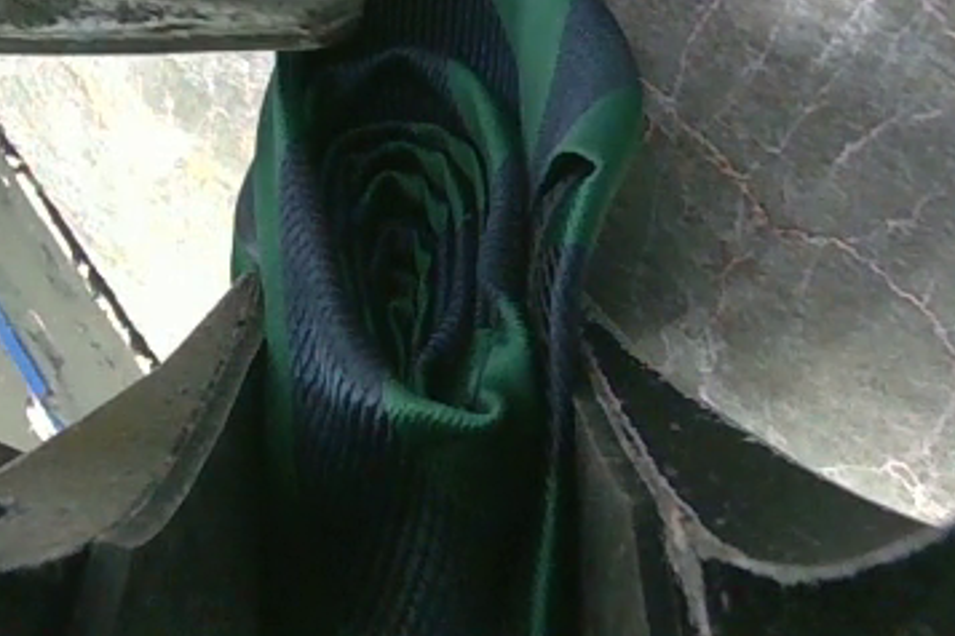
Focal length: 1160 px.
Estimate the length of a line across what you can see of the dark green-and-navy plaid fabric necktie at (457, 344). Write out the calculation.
Real size ≈ 3.1 cm
Opposite edges: (266, 319), (579, 361)
Apparent size = √((579 - 266)² + (361 - 319)²) = 316 px
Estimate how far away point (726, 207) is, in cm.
15.5
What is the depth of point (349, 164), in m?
0.133
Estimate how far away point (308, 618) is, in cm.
11.1
